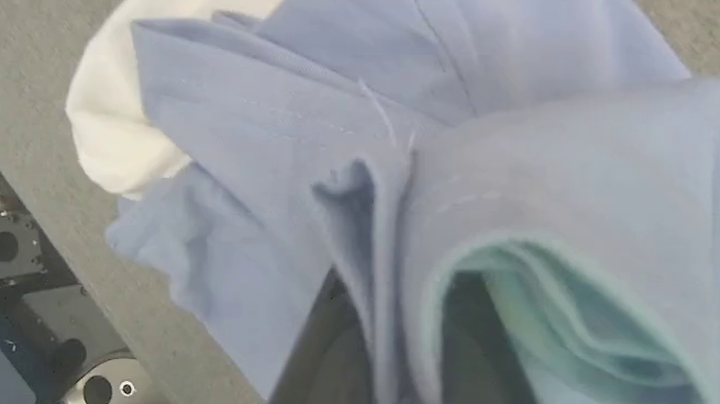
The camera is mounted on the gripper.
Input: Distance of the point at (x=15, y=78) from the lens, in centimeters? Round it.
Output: 22 cm
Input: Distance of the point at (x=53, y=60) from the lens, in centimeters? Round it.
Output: 22 cm
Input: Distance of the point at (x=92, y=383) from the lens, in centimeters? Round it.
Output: 49 cm
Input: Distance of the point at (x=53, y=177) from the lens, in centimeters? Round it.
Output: 22 cm
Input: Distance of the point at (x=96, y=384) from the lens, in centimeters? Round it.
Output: 49 cm
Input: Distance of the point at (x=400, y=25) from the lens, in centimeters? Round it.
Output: 17 cm
